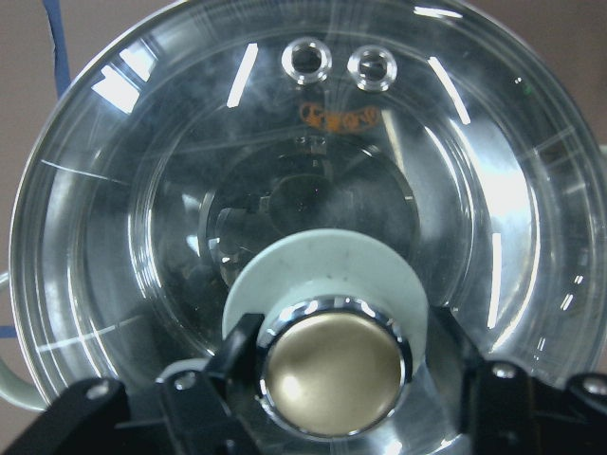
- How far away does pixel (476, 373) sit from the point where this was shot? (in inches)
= 4.2
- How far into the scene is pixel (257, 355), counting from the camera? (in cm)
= 12.3
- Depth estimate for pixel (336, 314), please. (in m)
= 0.122
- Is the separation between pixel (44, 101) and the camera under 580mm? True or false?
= True.
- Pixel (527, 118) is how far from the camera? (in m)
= 0.177
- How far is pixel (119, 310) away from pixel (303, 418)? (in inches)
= 4.9
